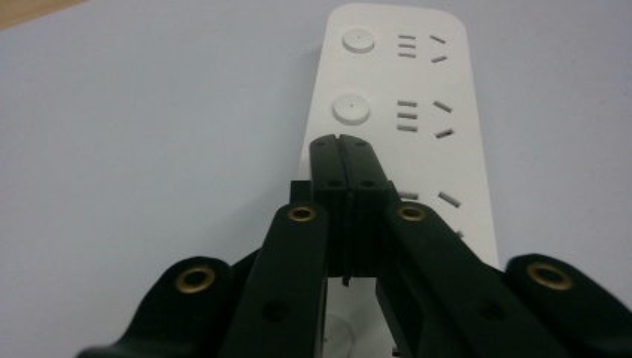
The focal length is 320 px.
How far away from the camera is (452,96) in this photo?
0.135 m

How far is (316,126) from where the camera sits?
128mm

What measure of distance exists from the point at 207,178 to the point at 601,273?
0.170m

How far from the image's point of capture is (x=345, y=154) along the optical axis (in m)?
0.099

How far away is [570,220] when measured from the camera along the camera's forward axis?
0.457 ft

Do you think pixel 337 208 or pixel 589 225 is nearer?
pixel 337 208

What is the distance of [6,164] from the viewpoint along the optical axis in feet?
0.516

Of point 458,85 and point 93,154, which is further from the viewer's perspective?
point 93,154

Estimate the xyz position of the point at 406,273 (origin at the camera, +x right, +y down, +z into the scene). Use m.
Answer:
(0.018, 0.019, 0.066)

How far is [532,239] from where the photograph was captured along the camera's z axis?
13.5cm

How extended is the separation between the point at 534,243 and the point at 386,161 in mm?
75

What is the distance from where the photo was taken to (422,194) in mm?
112

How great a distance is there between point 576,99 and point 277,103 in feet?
0.532

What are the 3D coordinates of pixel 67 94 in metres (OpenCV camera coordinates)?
(-0.140, -0.048, 0.181)

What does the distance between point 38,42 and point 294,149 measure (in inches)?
7.34

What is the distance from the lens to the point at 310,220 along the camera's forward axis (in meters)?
0.074

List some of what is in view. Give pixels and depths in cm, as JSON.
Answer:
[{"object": "strip", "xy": [395, 82], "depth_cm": 13.9}]

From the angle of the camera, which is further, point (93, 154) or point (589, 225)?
point (93, 154)
